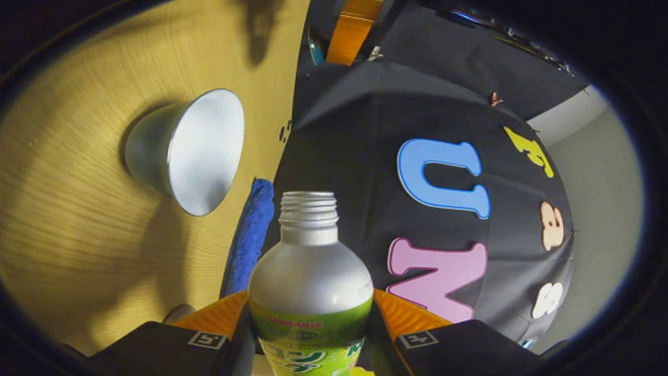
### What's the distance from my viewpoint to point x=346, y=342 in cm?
9

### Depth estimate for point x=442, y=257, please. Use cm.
48

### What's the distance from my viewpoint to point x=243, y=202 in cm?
35

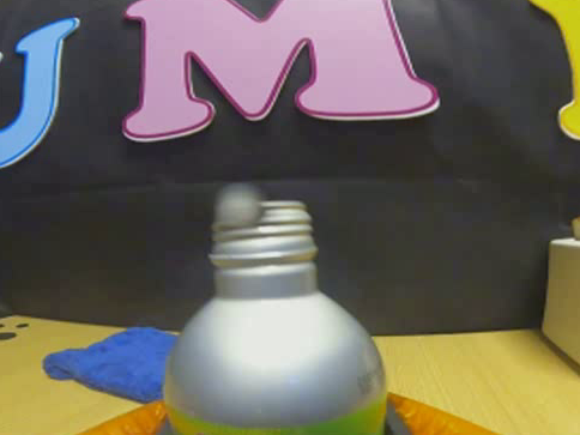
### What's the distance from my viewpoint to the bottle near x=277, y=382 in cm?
8

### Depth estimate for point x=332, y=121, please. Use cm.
40

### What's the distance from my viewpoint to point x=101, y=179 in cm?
45

